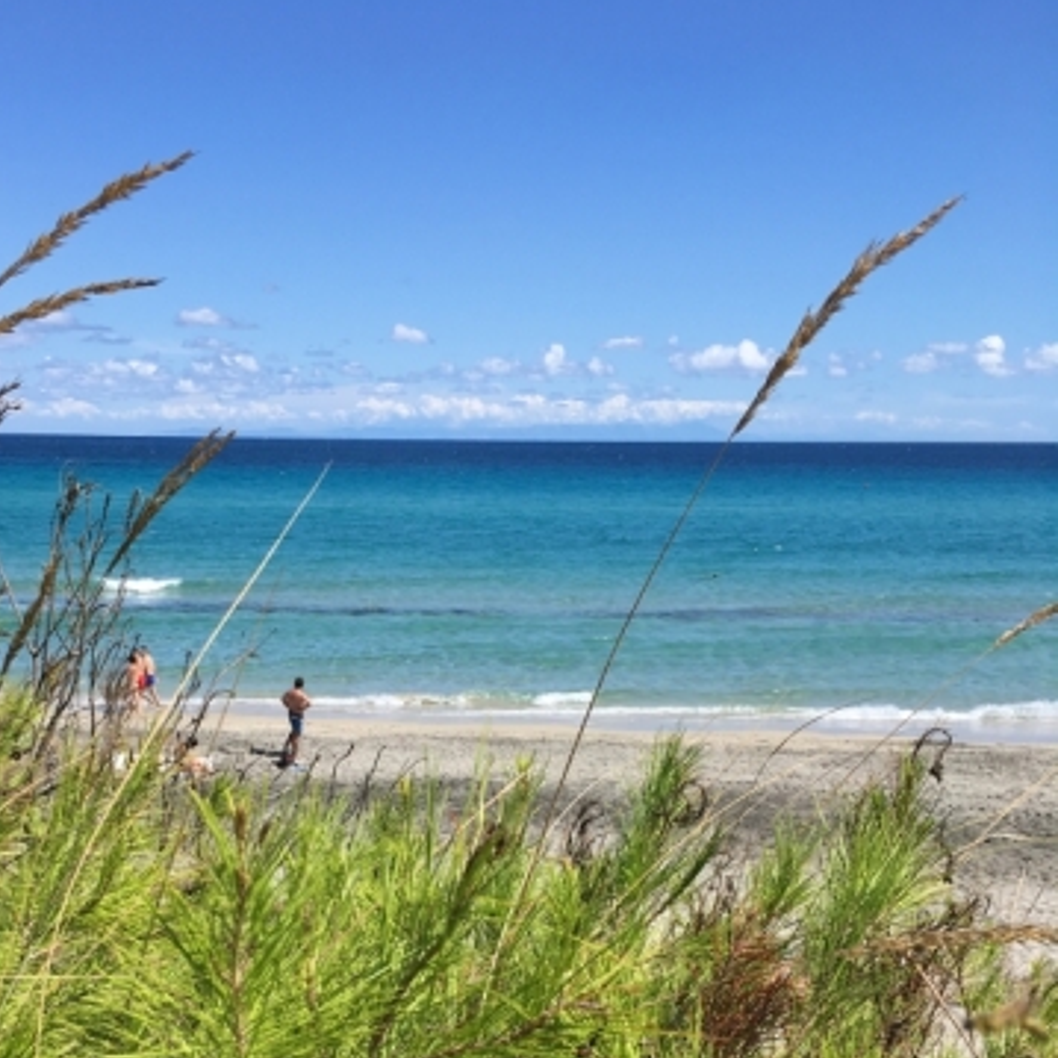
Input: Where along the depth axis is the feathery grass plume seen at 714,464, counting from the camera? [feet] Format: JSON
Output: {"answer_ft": 7.0}
